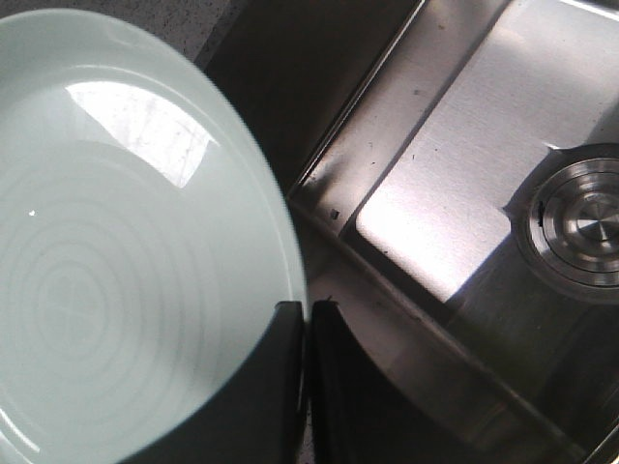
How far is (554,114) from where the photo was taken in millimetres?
443

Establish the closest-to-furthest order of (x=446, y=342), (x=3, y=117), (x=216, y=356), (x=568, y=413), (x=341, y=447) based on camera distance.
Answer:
(x=341, y=447) < (x=216, y=356) < (x=3, y=117) < (x=568, y=413) < (x=446, y=342)

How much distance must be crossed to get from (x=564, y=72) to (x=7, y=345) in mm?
469

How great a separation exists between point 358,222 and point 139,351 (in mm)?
376

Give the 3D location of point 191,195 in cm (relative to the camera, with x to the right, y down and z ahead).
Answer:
(-3.9, -0.5, 15.6)

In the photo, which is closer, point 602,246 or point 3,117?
point 3,117

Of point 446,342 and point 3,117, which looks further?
point 446,342

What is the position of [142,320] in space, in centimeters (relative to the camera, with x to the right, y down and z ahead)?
(-5.5, 3.6, 15.8)

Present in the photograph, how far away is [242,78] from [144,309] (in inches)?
12.41

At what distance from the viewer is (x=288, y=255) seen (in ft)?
0.472

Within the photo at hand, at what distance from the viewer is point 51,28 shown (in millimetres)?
153

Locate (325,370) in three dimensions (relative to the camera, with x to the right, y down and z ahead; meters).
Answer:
(0.002, 0.029, 0.086)

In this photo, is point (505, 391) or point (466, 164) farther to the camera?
point (466, 164)

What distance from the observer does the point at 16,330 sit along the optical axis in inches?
6.72

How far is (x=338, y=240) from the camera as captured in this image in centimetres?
52.5

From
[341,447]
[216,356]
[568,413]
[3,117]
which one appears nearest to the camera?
[341,447]

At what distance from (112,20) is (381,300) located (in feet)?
1.292

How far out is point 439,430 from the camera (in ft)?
0.224

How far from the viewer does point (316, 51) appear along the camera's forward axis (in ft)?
1.548

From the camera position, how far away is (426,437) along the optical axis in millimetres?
65

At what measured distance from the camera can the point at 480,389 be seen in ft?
1.399

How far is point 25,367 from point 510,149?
1.377ft

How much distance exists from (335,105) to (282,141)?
7.5 cm
